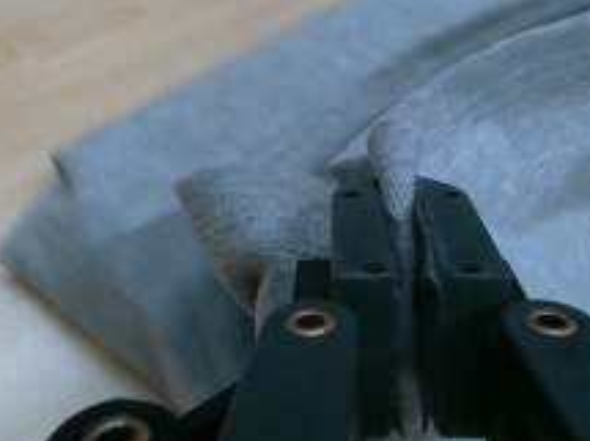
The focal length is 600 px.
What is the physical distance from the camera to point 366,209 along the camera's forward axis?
10.1 cm

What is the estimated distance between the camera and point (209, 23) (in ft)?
0.823

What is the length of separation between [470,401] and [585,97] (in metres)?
0.134

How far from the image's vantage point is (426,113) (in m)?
0.155

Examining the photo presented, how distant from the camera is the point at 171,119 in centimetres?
21.6

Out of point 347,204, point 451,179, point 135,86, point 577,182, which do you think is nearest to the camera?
point 347,204

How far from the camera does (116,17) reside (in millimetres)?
240

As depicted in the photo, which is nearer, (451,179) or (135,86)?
(451,179)

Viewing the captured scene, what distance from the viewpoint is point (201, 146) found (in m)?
0.211

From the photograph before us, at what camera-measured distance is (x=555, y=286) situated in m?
0.177

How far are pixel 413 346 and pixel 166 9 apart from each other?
0.205m

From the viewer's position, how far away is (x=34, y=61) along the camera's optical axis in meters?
0.220

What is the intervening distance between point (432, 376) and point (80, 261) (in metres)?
0.125

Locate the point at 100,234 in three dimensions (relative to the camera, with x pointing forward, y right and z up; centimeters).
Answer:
(18.3, -5.8, -0.4)

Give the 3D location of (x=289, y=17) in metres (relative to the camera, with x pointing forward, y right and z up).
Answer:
(0.265, -0.002, 0.092)

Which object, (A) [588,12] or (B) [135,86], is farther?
(B) [135,86]

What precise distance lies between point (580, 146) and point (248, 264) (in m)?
0.116

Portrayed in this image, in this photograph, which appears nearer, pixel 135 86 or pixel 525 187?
pixel 525 187

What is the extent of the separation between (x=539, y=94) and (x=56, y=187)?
0.500ft

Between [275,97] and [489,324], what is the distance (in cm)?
16.9

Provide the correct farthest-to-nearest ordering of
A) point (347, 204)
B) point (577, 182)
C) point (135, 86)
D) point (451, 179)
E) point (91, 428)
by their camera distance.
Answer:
1. point (135, 86)
2. point (577, 182)
3. point (451, 179)
4. point (347, 204)
5. point (91, 428)

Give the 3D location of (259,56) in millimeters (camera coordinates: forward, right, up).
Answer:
(243, -14, 68)

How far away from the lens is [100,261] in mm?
178
